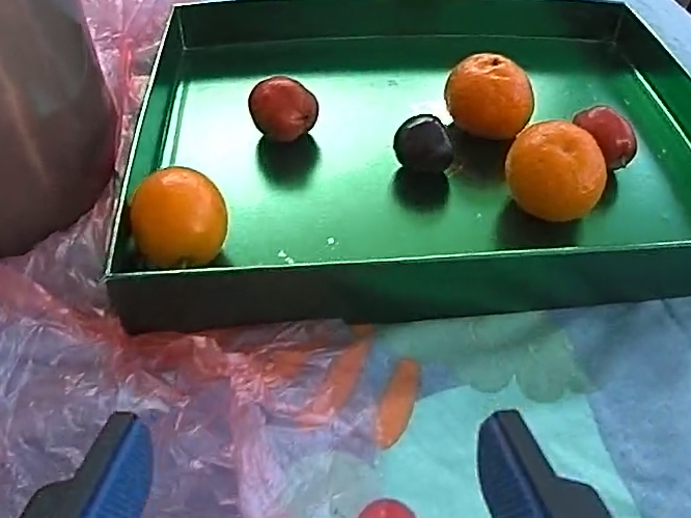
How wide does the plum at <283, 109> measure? ~0.034 meters
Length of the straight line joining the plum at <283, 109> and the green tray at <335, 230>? ~0.066 meters
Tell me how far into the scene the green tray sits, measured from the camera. ~0.273 meters
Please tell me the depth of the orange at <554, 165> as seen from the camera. ~0.252 meters
